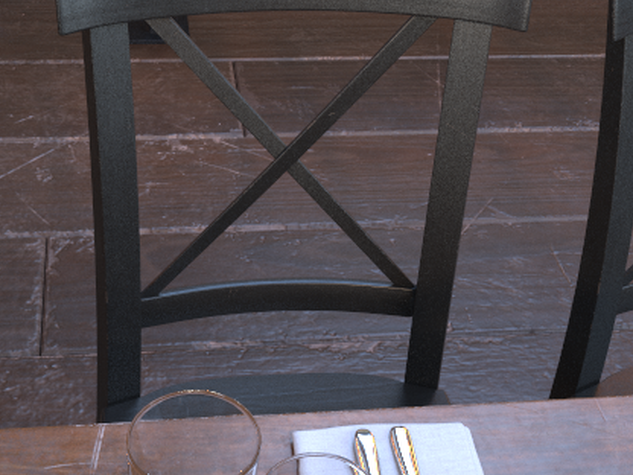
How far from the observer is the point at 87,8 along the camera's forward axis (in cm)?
128

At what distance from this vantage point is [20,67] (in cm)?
301

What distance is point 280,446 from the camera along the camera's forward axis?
1159 millimetres

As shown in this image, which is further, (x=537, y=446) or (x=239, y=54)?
(x=239, y=54)

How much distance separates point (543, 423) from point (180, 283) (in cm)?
134

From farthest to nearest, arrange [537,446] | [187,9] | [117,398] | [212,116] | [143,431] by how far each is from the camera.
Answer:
[212,116] → [117,398] → [187,9] → [537,446] → [143,431]

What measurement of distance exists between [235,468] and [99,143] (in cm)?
48

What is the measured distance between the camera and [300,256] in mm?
2543

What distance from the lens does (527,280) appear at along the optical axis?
253cm

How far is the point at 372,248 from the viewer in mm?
1526

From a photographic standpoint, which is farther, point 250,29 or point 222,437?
point 250,29

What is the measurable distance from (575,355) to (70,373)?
96 centimetres

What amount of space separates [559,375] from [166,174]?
126 cm

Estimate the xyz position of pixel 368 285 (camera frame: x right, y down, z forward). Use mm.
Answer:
(60, 53, 1559)

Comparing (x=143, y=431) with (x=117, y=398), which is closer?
(x=143, y=431)

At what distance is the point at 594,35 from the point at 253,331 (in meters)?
1.40

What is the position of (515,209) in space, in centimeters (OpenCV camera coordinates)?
(40, -6, 271)

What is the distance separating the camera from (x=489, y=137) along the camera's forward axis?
2911 mm

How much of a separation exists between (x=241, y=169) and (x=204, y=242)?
1.28 metres

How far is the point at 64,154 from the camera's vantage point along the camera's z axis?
2754mm

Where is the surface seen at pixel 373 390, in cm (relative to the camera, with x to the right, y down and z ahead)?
(7, 18, 161)

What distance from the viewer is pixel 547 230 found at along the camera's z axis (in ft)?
8.72

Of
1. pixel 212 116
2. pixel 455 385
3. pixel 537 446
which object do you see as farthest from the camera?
pixel 212 116
